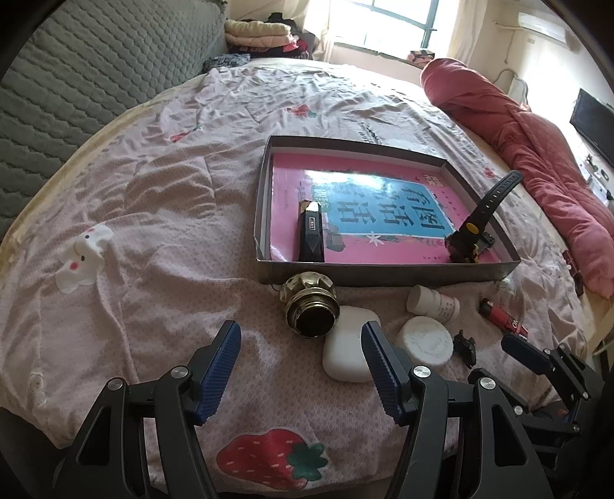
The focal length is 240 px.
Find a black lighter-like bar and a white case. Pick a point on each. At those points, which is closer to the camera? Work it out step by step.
Black lighter-like bar: at (311, 233), depth: about 19.4 cm
White case: at (347, 347), depth: about 15.4 cm
Compare the depths: 15.4 < 19.4
Closer: white case
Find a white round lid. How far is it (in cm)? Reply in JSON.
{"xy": [424, 340], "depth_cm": 16.2}
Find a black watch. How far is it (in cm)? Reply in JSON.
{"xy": [477, 220], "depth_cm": 17.7}
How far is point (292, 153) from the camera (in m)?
0.32
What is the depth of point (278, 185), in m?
0.27
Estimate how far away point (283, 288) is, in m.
0.17
